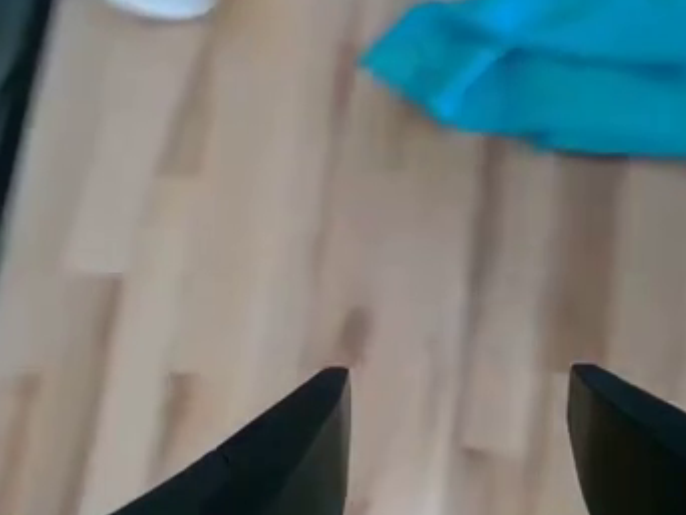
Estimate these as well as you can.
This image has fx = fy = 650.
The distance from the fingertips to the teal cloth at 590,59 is 0.339 m.
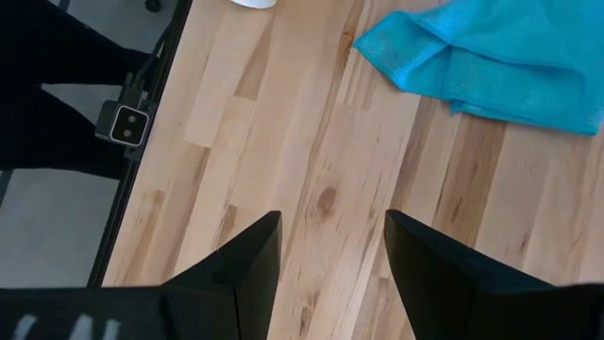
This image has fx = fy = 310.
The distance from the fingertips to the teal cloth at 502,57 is 0.283 m.
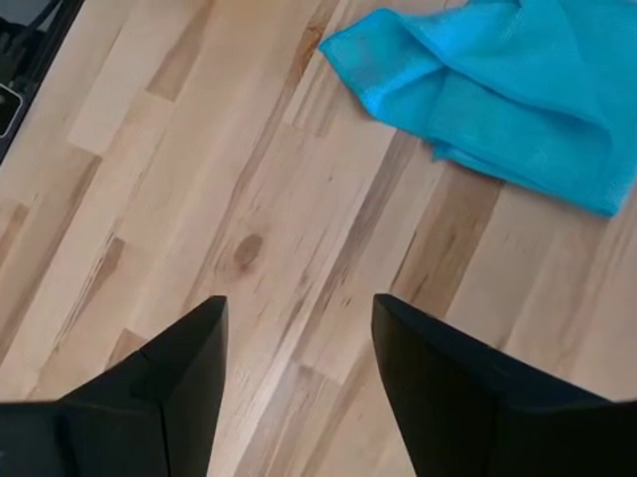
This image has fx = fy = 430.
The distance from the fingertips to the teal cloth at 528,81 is 0.288 m.
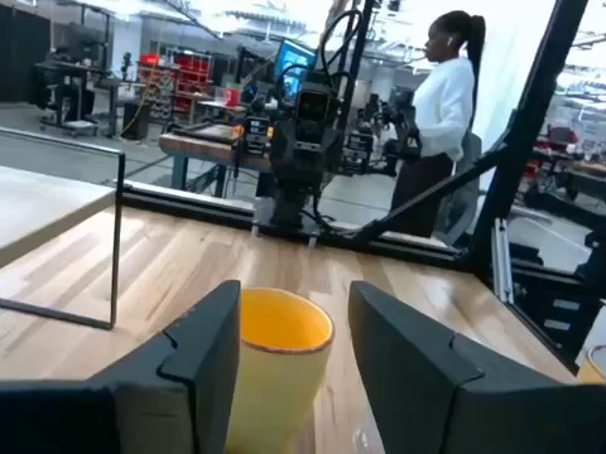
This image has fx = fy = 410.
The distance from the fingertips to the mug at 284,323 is 0.219 m.
